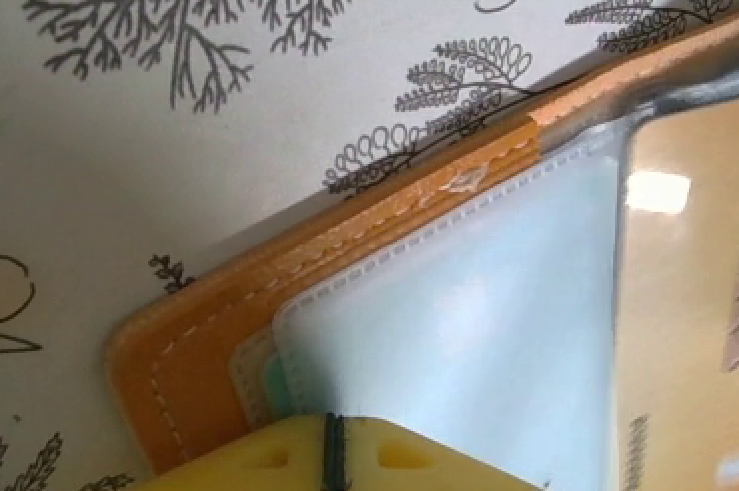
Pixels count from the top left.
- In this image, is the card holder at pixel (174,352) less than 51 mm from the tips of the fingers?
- yes
